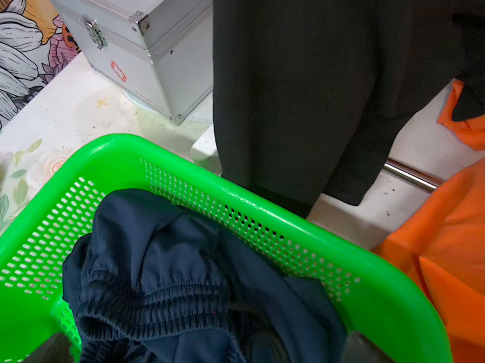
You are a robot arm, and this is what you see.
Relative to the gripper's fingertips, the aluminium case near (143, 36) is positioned 7 cm left, 9 cm up and 29 cm forward.
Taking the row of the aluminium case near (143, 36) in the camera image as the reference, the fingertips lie below it.
